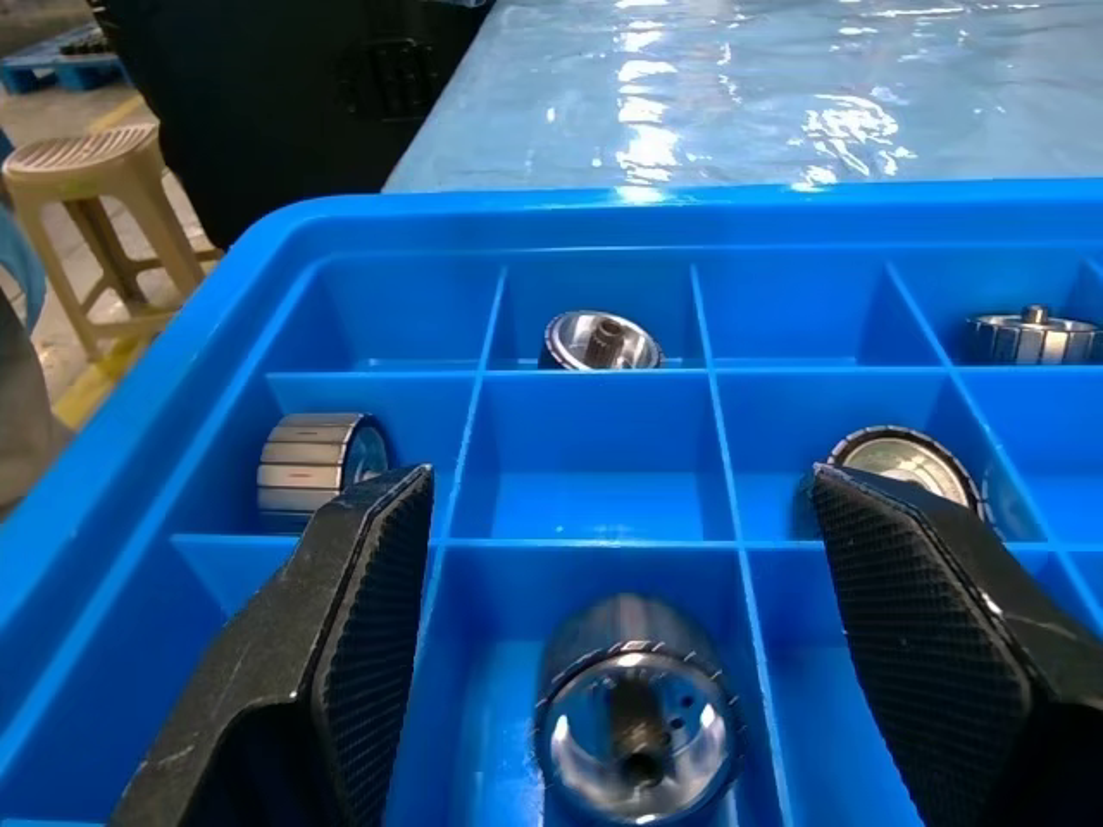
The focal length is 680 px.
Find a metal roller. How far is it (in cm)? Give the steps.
Pixel: (316, 455)
Edges: (259, 498), (372, 417)
Size in the image = √((372 − 259)² + (498 − 417)²) = 139 px
Real size ≈ 3.0 cm
Distance = focal length × real size ÷ size in the image = 680 × 3.0 ÷ 139 = 14.7 cm
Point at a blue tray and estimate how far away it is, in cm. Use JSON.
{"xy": [805, 310], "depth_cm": 18.7}
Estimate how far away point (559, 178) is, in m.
0.322
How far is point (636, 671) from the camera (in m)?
0.110
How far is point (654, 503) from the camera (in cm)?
16.7
